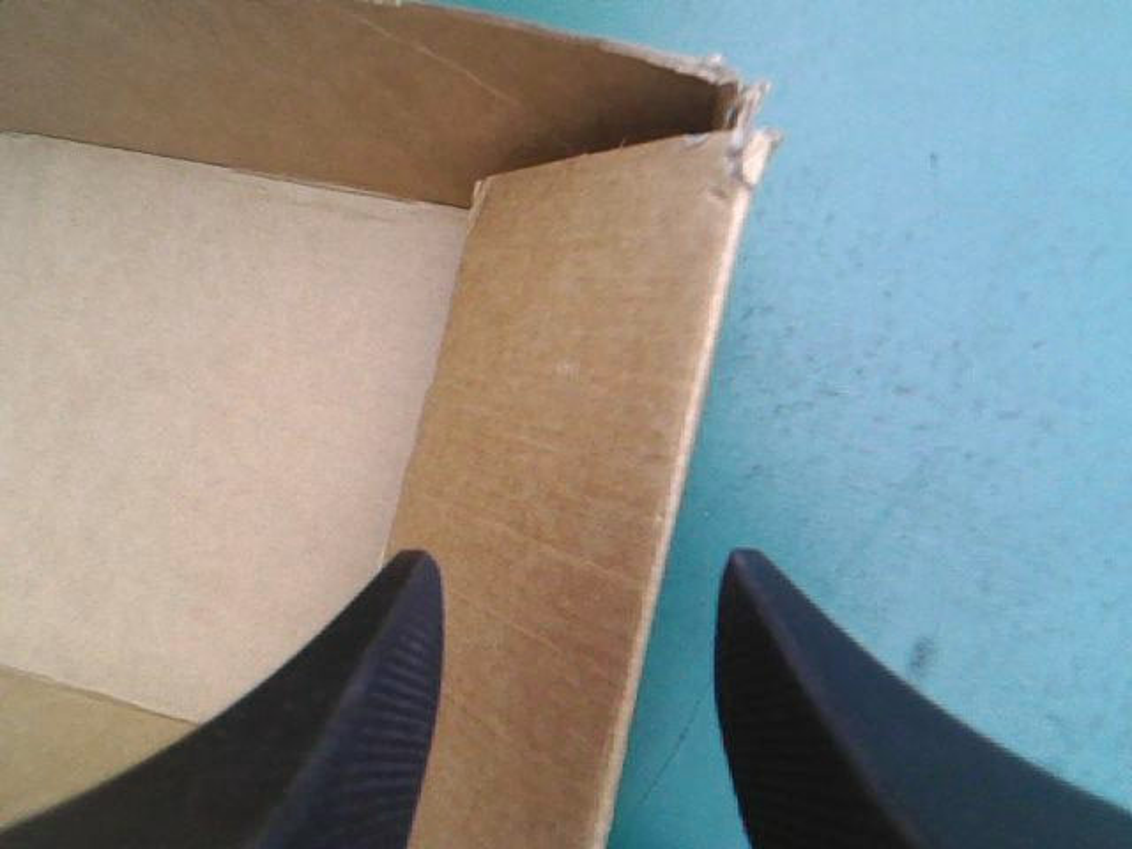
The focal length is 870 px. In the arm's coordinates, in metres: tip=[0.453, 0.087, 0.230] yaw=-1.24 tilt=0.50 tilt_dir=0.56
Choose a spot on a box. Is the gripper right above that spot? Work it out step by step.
Box: pixel (363, 275)
Where the gripper would land: (597, 583)
Gap right in the picture ≈ -0.086 m
Gap up in the picture ≈ 0.086 m
Picture right, in the arm's axes = (cos(yaw), sin(yaw)) = (cos(-1.24), sin(-1.24)) = (0.325, -0.946)
Picture up, in the arm's axes = (-sin(yaw), cos(yaw)) = (0.946, 0.325)
Move = gap right * picture right + gap up * picture up = -0.086 * (0.325, -0.946) + 0.086 * (0.946, 0.325) = (0.053, 0.109) m
Goal = tip + move = (0.453, 0.087) + (0.053, 0.109) = (0.506, 0.196) m
Distance to move = sqrt(0.053^2 + 0.109^2) = 0.121 m
Lined up (within 0.02 m)? 0.121 >= 0.02, so no
